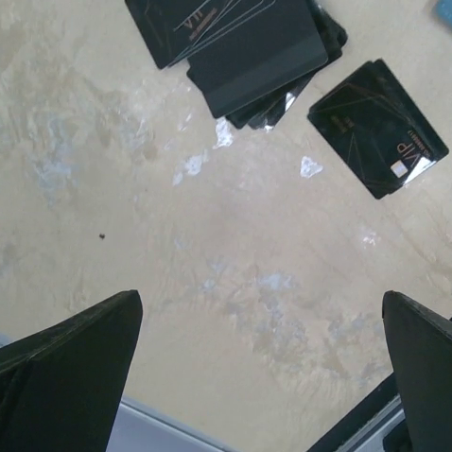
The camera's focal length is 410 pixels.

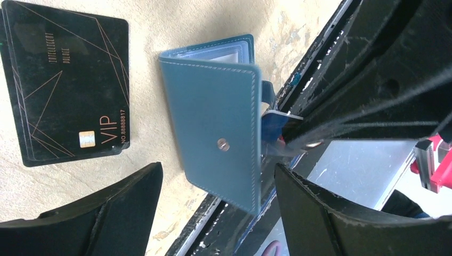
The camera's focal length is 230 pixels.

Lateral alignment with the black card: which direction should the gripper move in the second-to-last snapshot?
right
